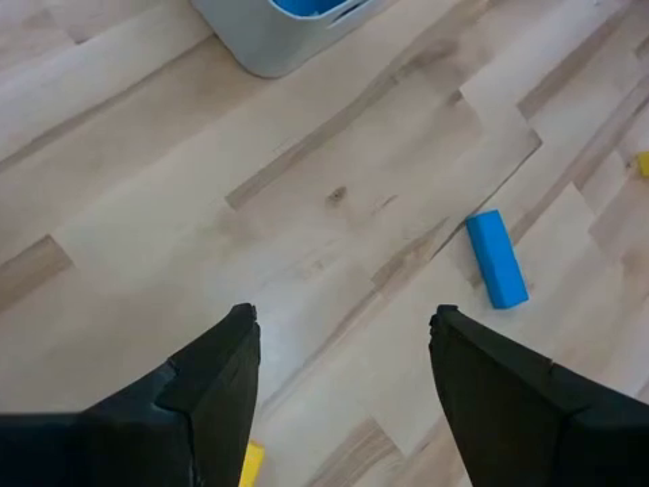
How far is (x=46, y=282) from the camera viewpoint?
24.3cm

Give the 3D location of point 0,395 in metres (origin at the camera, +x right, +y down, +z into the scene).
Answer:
(-0.175, 0.082, 0.226)

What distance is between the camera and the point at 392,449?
11.91 inches

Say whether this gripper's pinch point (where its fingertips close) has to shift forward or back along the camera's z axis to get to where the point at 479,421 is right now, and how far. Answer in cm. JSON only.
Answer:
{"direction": "back", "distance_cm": 2.8}

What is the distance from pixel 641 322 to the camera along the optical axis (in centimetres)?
41.1

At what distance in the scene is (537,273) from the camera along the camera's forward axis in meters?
0.376

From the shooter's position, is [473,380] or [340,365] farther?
[340,365]

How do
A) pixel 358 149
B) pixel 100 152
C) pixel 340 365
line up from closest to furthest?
pixel 100 152
pixel 340 365
pixel 358 149

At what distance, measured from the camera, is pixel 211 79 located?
29.9 centimetres

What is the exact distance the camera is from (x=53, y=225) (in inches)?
9.79

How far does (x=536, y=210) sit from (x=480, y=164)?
0.066 metres

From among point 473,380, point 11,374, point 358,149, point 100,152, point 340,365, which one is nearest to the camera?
point 473,380

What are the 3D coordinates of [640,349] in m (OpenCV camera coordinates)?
(0.286, 0.096, 0.404)

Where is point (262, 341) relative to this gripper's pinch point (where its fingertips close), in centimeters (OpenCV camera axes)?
(-4.6, 4.4, 17.3)

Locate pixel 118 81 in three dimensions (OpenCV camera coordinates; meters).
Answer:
(-0.133, -0.104, 0.276)

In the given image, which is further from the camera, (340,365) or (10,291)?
(340,365)

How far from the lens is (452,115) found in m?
0.371

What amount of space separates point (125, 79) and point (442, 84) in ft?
0.818

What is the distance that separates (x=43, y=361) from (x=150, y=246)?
8.6 centimetres

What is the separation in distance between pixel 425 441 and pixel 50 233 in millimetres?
281

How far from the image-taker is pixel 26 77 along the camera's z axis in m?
0.256

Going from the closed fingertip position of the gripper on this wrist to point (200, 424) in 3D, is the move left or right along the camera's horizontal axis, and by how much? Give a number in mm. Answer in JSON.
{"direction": "left", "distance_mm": 23}

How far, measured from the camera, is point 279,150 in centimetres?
30.9

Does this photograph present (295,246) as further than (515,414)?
Yes

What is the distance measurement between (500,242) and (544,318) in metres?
0.081

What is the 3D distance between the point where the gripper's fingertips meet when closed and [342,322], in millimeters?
198

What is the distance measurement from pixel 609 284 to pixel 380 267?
23.3 centimetres
